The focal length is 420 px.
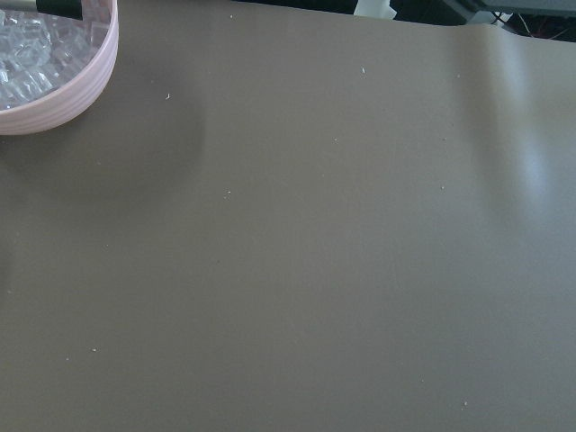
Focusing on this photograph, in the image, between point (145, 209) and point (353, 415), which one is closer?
point (353, 415)

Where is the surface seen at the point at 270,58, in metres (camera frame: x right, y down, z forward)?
(-0.020, -0.176, 0.463)

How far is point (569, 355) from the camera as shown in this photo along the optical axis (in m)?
0.41

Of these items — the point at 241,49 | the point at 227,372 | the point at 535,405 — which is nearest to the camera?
the point at 227,372

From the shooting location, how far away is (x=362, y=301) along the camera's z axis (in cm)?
40.0

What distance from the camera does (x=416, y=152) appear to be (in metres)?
0.45

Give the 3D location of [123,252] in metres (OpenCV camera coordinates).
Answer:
(-0.151, 0.031, 0.385)

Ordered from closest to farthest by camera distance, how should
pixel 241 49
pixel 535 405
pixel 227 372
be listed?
pixel 227 372
pixel 535 405
pixel 241 49

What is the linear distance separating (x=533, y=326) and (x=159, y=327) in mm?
361

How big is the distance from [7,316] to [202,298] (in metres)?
0.17

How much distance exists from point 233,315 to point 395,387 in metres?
0.16

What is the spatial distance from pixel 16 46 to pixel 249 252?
0.888 ft

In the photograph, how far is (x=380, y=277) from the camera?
409 millimetres

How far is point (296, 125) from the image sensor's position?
1.457ft

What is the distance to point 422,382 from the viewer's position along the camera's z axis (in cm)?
38.6

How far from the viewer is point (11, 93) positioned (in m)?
0.34

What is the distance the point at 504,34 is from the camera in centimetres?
51.5

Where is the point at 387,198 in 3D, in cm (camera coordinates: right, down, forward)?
(10.2, -2.1, 43.4)

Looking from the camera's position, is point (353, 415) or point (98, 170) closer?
point (353, 415)

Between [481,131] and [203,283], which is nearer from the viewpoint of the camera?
[203,283]

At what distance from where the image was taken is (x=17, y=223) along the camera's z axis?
380 millimetres

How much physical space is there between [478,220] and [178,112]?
33.1 cm

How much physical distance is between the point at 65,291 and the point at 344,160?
0.961ft
